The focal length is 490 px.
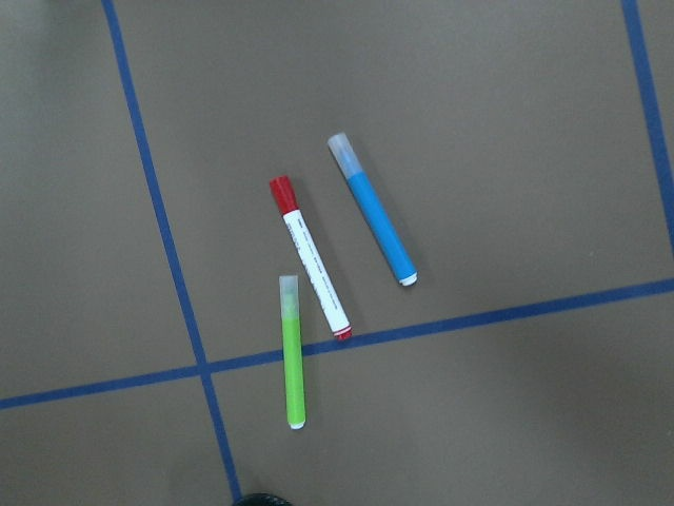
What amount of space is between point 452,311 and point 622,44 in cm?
23.0

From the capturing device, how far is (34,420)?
47.6cm

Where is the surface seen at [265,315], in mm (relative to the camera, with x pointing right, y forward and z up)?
(-62, 420, -56)

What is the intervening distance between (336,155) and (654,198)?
23.7 cm

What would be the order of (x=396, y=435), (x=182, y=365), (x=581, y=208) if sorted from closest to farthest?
1. (x=581, y=208)
2. (x=396, y=435)
3. (x=182, y=365)

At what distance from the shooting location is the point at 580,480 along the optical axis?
1.255 feet

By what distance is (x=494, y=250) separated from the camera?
14.89 inches

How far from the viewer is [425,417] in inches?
15.80

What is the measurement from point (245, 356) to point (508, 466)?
0.236 m

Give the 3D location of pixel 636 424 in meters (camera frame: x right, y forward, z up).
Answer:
(0.229, 0.371, -0.132)

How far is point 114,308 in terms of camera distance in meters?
0.447

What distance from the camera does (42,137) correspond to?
1.460 ft

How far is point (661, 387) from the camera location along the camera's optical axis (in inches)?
14.35

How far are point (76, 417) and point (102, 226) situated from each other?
18.9cm

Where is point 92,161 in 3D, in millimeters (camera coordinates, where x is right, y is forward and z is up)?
(-221, 437, 81)

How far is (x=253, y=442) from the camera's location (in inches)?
17.06

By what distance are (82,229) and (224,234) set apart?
13.9cm

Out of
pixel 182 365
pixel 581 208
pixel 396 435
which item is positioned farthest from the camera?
pixel 182 365

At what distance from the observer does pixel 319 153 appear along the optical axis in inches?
15.63

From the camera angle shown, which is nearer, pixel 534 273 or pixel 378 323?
pixel 534 273

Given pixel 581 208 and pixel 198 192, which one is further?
pixel 198 192

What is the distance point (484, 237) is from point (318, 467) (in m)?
0.243

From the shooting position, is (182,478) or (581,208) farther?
(182,478)
